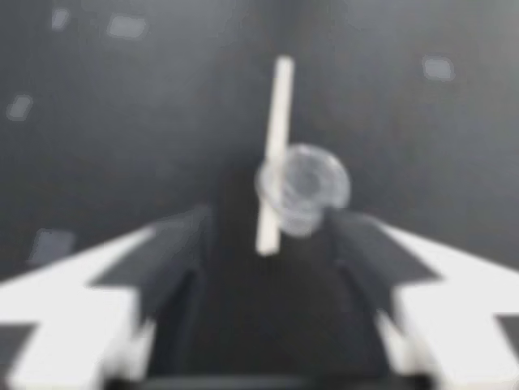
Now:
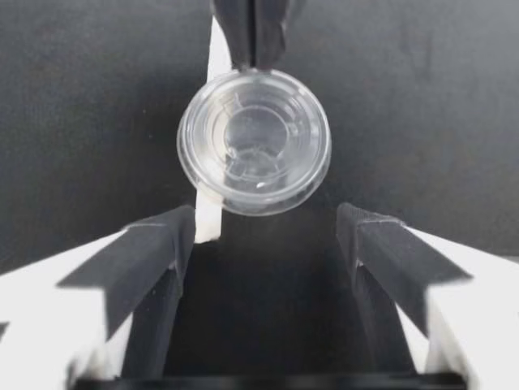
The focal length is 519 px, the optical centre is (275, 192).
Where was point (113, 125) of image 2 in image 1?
[209, 181]
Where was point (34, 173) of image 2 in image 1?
[160, 207]
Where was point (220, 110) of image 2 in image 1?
[278, 173]
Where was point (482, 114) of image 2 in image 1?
[442, 187]
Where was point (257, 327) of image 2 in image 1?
[297, 305]
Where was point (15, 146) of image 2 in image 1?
[148, 190]
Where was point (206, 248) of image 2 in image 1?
[266, 257]
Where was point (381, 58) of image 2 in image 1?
[378, 150]
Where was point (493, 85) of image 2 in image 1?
[450, 170]
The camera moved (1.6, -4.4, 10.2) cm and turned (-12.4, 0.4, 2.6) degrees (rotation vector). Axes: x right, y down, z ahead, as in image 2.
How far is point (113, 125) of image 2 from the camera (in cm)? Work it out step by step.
Match in image 1: (209, 181)
Lens distortion: small
Corrected for the turn = (209, 181) rotated by (12.4, -0.4, -2.6) degrees = (200, 70)
Shift in x = 200 - 113 = 87 px
Pixels from centre = 200 - 275 = -75 px
Depth = (focal length * move right - pixels from centre * move ahead) / shift = (519 * 1.6 - (-75) * 10.2) / 87 = (830.4 - (-765)) / 87 = 1595.4 / 87 = 18.3 cm
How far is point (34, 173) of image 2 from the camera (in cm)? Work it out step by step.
Match in image 1: (160, 207)
Lens distortion: small
Corrected for the turn = (160, 207) rotated by (12.4, -0.4, -2.6) degrees = (152, 99)
Shift in x = 152 - 34 = 118 px
Pixels from centre = 152 - 275 = -123 px
Depth = (focal length * move right - pixels from centre * move ahead) / shift = (519 * 1.6 - (-123) * 10.2) / 118 = (830.4 - (-1254.6)) / 118 = 2085 / 118 = 17.7 cm
